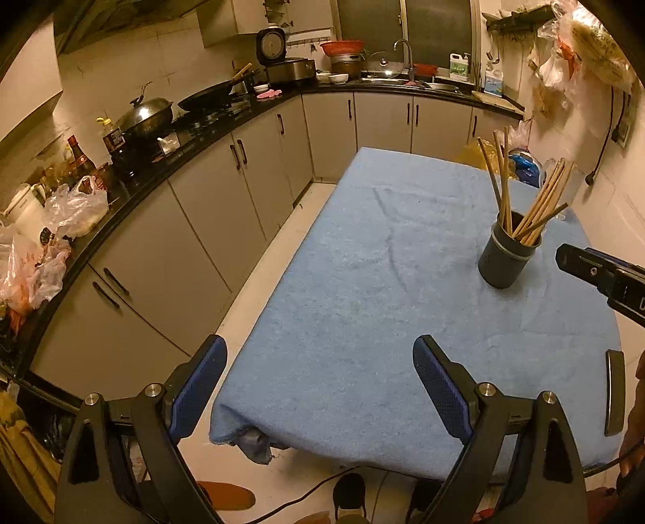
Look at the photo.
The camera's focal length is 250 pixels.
extra depth of the point at (482,124) over the point at (402,415): 81.9 cm
depth reading for the point at (206,240): 95.0 cm
the point at (290,281) depth (from camera): 37.1 cm
